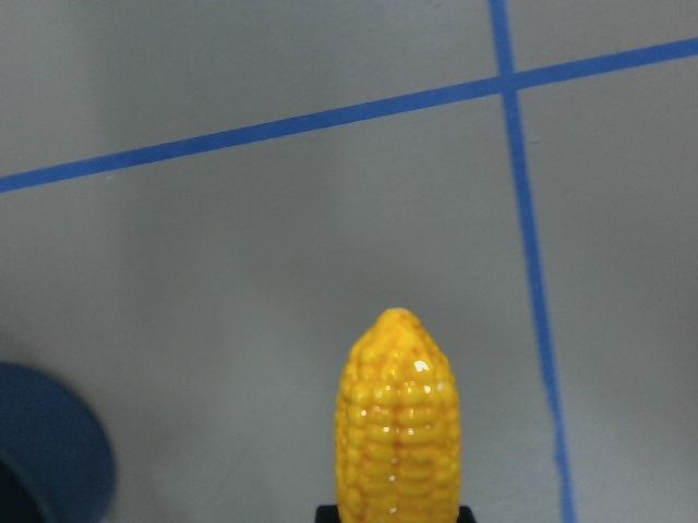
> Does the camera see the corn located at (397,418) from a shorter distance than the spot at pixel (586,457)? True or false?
True
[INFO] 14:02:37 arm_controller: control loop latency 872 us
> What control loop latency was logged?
872 us
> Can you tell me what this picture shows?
A bumpy yellow object like an ear of corn sits at the bottom of the view, above a grey surface marked with blue lines, with a dark blue rounded shape at the lower left.
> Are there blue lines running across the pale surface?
Yes, blue lines cross the surface.
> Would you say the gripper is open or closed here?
Only small dark tips show at the bottom edge, on either side of the yellow object, so it looks closed around it or nearly so.
